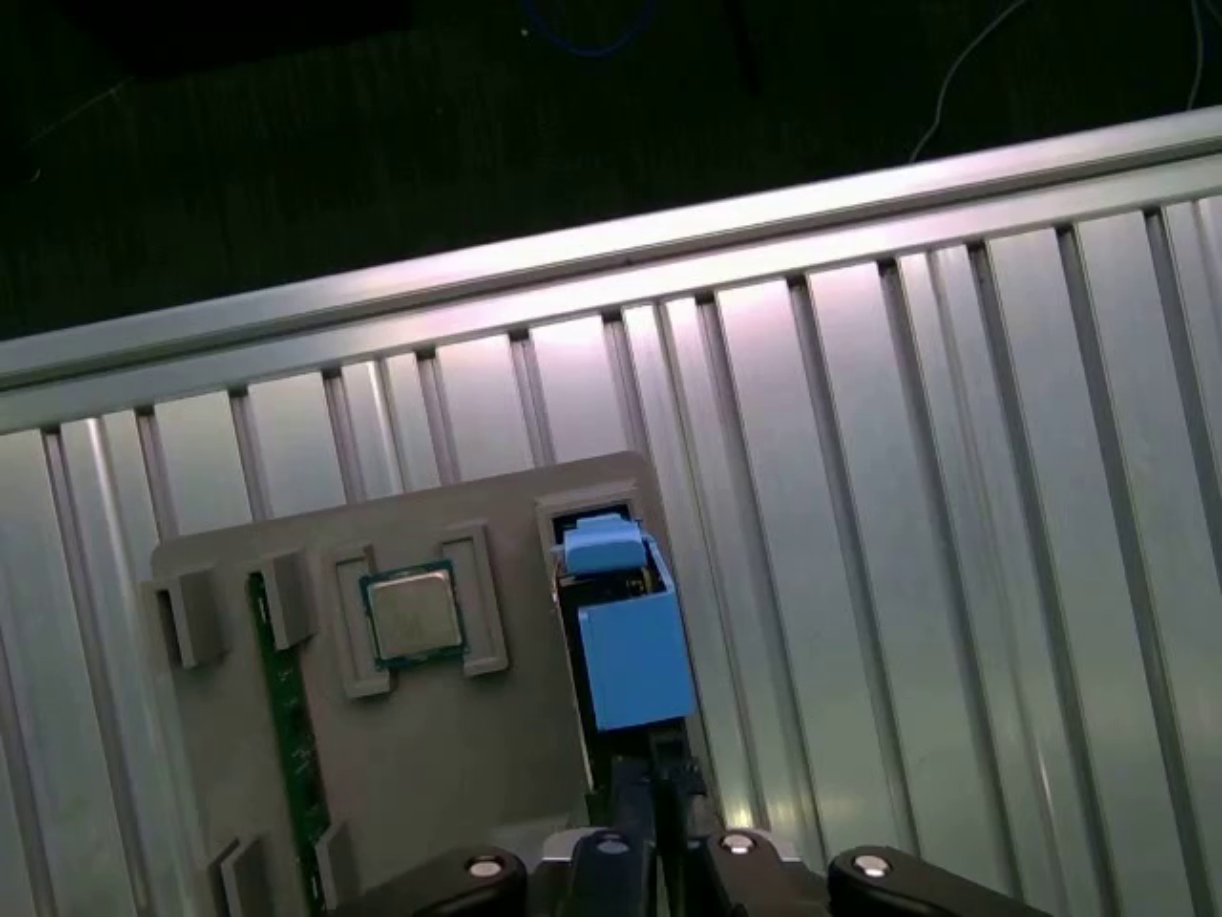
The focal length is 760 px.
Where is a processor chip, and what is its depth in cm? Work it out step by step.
Position in the image: (409, 602)
Edges: (404, 570), (423, 660)
Apparent span = sqrt((423 - 404)^2 + (660 - 570)^2) = 92 px
True span: about 3.6 cm
Distance from the camera = focal length * true span / apparent span = 760 * 3.6 / 92 = 29.7 cm
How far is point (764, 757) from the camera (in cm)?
31.4
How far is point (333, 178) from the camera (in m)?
1.070
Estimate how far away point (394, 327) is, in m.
0.311
